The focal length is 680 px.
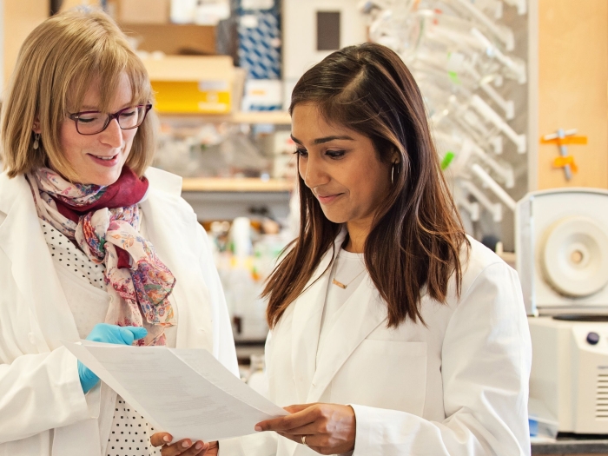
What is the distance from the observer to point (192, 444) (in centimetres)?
133

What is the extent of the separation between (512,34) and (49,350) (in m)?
1.94

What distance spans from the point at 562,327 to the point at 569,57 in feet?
3.06

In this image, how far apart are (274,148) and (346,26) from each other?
100cm

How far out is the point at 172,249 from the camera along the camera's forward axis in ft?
5.41

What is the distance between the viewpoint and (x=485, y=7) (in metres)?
2.63

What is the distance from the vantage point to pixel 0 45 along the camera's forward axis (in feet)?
10.3

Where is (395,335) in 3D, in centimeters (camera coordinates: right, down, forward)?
(18, 21, 131)

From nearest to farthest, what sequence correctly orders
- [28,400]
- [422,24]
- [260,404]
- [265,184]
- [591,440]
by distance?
[260,404] → [28,400] → [591,440] → [422,24] → [265,184]

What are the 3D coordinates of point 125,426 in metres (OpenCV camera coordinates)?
(-0.39, 0.43, 1.47)

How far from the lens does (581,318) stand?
81.7 inches

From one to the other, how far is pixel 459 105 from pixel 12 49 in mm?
2142

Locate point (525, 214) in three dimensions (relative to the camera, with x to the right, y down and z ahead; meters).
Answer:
(0.69, -0.04, 2.11)

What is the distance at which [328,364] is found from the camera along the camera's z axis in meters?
1.34

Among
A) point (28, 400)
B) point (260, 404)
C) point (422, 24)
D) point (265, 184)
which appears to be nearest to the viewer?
point (260, 404)

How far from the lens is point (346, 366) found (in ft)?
4.37

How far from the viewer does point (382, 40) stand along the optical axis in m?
3.16

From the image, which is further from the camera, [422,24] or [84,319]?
[422,24]

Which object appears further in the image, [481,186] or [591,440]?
[481,186]

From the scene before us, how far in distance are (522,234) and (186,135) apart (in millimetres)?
2863

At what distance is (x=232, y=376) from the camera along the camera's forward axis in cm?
111

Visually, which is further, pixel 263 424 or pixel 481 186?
pixel 481 186

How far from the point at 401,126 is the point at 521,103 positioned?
1.33 m
